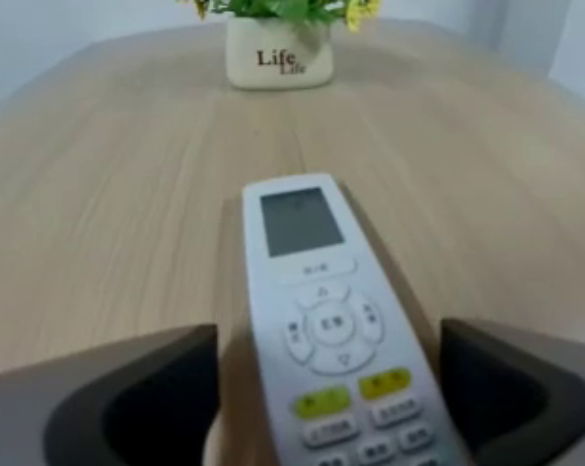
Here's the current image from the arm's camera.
(1) If I drew a straight line from the remote located at 332,343 to the spot at 284,240, how long would it be? A rough figure will do.
Solution: 47 millimetres
(2) From the spot at 494,312, how far is the spot at 161,236? A rough figure will do.
Solution: 158 millimetres
(3) Tell me how far it is between the spot at 242,141 and the spot at 275,280. A rough figure will do.
Solution: 127 millimetres
